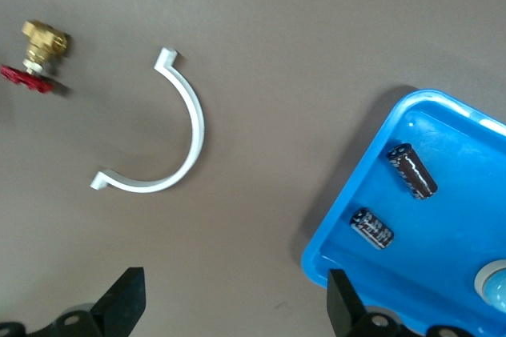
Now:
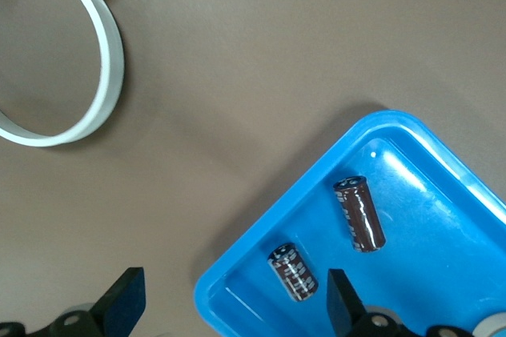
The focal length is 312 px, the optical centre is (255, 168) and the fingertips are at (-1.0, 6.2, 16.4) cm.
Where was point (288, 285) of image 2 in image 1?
[371, 239]
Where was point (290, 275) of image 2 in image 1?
[371, 231]
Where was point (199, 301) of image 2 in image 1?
[308, 270]
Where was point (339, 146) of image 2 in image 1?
[385, 128]
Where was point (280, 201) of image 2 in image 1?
[351, 179]
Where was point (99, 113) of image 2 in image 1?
[196, 152]
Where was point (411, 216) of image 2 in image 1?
[451, 162]
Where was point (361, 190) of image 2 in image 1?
[410, 154]
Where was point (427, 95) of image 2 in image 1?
[440, 67]
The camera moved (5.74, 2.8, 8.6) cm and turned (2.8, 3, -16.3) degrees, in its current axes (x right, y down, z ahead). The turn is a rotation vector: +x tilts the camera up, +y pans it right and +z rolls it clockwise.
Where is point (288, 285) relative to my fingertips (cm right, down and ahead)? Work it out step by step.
Same point in image 1: (371, 239)
Lens distortion: small
Corrected for the turn = (371, 239) rotated by (-2.8, -3, 16.3) degrees = (328, 281)
Disparity in x = 328 - 288 = 40 px
Pixels from centre = 328 - 255 = 73 px
Depth = (focal length * move right - pixels from centre * move ahead) / disparity = (312 * 5.74 - 73 * 8.6) / 40 = (1790.88 - 627.8) / 40 = 1163.08 / 40 = 29.1 cm
Right of the camera = (x - centre x) * depth / focal length = (288 - 255) * 29.1 / 312 = 3.1 cm
Down from the camera = (y - centre y) * depth / focal length = (285 - 168) * 29.1 / 312 = 10.9 cm
From the fingertips = (right, down, depth) - fingertips = (3.1, 10.9, 29.1) - (-1.0, 6.2, 16.4) = (4.1, 4.7, 12.7) cm
Would the fingertips close on that exact spot? no
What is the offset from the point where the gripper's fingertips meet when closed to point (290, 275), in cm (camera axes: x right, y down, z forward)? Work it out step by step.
Same point in image 1: (371, 231)
Lens distortion: small
Corrected for the turn = (371, 231) rotated by (-2.8, -3, 16.3) degrees = (330, 273)
Disparity in x = 330 - 290 = 40 px
Pixels from centre = 330 - 255 = 75 px
Depth = (focal length * move right - pixels from centre * move ahead) / disparity = (312 * 5.74 - 75 * 8.6) / 40 = (1790.88 - 645) / 40 = 1145.88 / 40 = 28.6 cm
Right of the camera = (x - centre x) * depth / focal length = (290 - 255) * 28.6 / 312 = 3.2 cm
Down from the camera = (y - centre y) * depth / focal length = (275 - 168) * 28.6 / 312 = 9.8 cm
From the fingertips = (right, down, depth) - fingertips = (3.2, 9.8, 28.6) - (-1.0, 6.2, 16.4) = (4.2, 3.6, 12.2) cm
Would the fingertips close on that exact spot? no
